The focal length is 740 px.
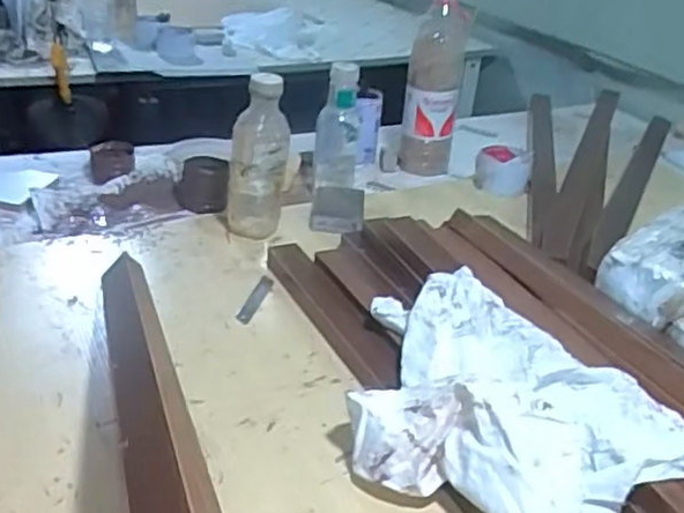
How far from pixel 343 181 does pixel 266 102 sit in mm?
278

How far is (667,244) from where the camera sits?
0.842 metres

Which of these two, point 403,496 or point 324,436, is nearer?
point 403,496

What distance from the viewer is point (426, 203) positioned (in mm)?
1164

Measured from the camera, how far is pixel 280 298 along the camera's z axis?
856mm

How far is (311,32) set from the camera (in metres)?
1.996

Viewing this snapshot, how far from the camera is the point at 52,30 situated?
1.601 m

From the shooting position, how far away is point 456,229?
901 millimetres

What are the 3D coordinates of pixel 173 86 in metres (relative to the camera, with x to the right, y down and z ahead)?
(-0.370, -0.375, 1.623)

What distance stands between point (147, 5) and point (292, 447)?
202.9 centimetres

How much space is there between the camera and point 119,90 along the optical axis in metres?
1.581

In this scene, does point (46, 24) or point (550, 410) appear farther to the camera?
point (46, 24)

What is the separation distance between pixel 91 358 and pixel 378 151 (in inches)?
27.19

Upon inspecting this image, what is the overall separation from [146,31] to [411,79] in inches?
26.73

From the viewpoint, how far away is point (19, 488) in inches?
22.84

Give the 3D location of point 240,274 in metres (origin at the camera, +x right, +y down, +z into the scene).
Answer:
(-0.123, 0.022, 0.896)

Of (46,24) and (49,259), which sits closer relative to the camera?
(49,259)

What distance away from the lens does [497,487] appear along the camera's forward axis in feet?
1.869

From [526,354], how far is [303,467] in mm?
225

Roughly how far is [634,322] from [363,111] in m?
0.587

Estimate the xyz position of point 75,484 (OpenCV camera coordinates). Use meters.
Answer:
(-0.213, 0.182, 0.589)

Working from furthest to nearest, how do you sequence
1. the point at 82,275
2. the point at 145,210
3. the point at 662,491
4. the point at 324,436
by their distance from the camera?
1. the point at 145,210
2. the point at 82,275
3. the point at 324,436
4. the point at 662,491

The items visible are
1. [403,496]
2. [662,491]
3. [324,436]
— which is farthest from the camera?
[324,436]
